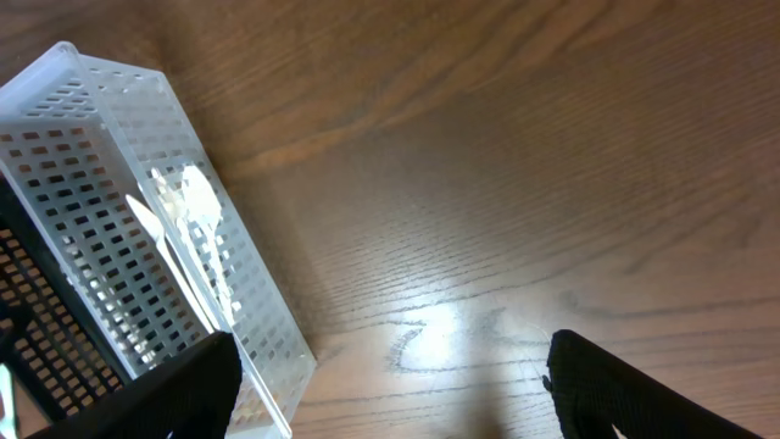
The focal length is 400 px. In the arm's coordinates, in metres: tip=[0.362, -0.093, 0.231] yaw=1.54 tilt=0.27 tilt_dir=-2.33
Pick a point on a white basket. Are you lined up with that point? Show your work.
White basket: pixel (101, 144)
Going straight down, the gripper lands at: (448, 189)
Error right in the image ≈ -0.334 m
Error up in the image ≈ 0.032 m
Image right, in the arm's axes = (cos(yaw), sin(yaw)) = (cos(1.54), sin(1.54)) = (0.031, 1.000)
Image up, in the arm's axes = (-sin(yaw), cos(yaw)) = (-1.000, 0.031)
Move = error right × image right + error up × image up = -0.334 × (0.031, 1.000) + 0.032 × (-1.000, 0.031) = (-0.042, -0.333) m
Goal = tip + move = (0.362, -0.093) + (-0.042, -0.333) = (0.320, -0.426) m
Distance to move = √((-0.042)² + (-0.333)²) = 0.336 m
Lined up (within 0.02 m)? 0.336 ≥ 0.02, so no
